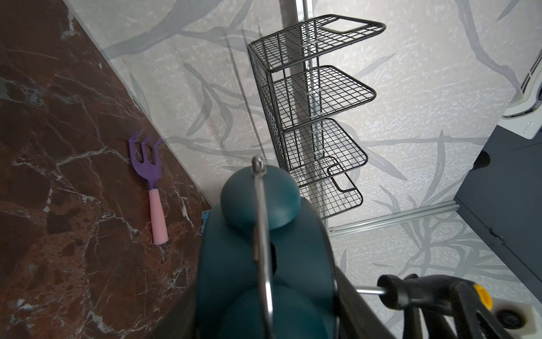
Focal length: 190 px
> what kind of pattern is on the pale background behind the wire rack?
it has grey leaves and curving stems on a light, mottled background.
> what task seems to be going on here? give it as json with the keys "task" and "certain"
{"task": "possibly moving in to pick up the small fork-shaped tool", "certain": false}
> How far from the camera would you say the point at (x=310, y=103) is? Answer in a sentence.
From where the picture was taken, the point at (x=310, y=103) is about 450 mm away.
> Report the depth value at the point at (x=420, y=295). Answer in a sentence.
The estimated depth of the point at (x=420, y=295) from the camera is 133 mm.
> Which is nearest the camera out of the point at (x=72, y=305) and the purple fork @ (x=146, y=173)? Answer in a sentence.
Of the point at (x=72, y=305) and the purple fork @ (x=146, y=173), nearest the camera position is the point at (x=72, y=305).
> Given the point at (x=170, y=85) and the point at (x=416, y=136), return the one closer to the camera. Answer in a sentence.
Of the point at (x=170, y=85) and the point at (x=416, y=136), the lower depth value goes to the point at (x=170, y=85).
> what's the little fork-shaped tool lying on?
it's lying on a dark reddish-brown surface.
